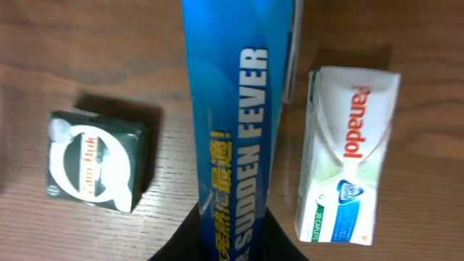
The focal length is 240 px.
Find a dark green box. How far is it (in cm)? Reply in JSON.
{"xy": [98, 143], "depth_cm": 15.5}
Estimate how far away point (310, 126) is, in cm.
15.8
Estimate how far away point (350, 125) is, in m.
0.14
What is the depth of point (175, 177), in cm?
19.0
